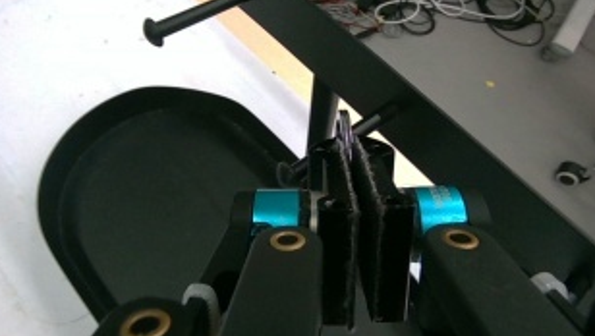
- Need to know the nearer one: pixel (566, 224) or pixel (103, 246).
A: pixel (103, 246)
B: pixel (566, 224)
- B: pixel (566, 224)
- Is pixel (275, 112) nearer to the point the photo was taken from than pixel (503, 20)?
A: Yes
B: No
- A: Yes
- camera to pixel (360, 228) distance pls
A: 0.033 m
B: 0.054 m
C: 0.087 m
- C: 0.087 m
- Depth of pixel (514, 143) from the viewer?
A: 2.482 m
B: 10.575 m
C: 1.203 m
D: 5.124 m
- C: 1.203 m
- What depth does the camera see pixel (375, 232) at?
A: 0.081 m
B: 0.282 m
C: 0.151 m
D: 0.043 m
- A: 0.081 m
